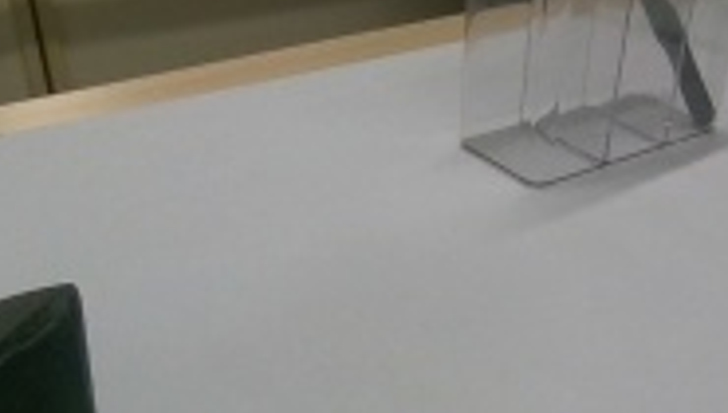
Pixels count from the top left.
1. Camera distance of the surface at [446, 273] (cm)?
Depth: 31.6 centimeters.
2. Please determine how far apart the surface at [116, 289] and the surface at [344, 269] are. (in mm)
They're about 82 millimeters apart.
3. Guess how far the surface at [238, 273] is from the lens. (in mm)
The surface at [238, 273] sits about 316 millimeters away.
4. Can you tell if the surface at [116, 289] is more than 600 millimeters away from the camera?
no
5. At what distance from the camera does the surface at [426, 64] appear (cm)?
I'd estimate 51.0 centimeters.
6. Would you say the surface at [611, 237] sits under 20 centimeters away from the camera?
no
